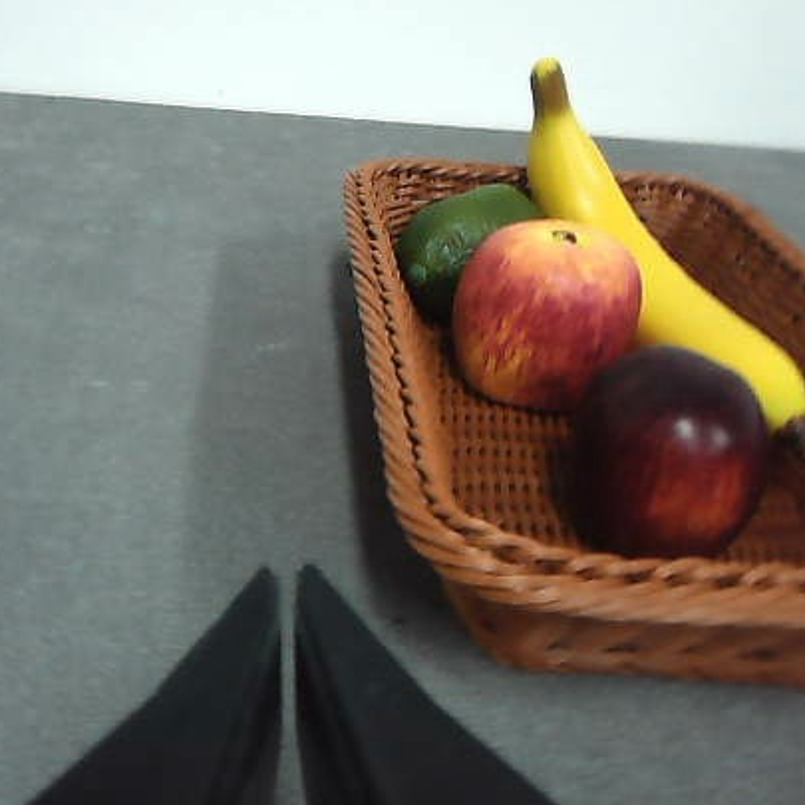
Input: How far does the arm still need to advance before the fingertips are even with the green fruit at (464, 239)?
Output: 10.9 in
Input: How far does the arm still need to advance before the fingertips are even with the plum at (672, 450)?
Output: 5.3 in
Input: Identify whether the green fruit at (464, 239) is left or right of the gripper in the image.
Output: Right
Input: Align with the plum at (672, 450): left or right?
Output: Right
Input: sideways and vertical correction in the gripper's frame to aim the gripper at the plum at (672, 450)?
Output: 4.4 in right and 1.6 in down
